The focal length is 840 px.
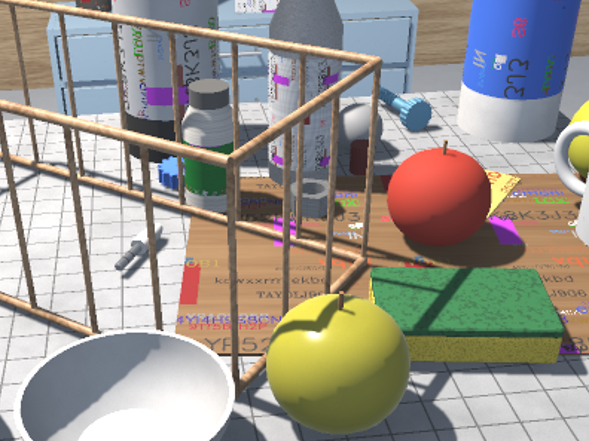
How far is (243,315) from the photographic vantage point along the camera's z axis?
53.3cm

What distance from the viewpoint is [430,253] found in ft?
1.983

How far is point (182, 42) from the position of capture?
0.689 meters

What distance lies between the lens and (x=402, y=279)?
526 mm

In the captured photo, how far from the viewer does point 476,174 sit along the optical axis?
58.4cm

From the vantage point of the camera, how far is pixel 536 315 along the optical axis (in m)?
0.495

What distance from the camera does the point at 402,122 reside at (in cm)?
79.8

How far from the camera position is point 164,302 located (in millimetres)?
548
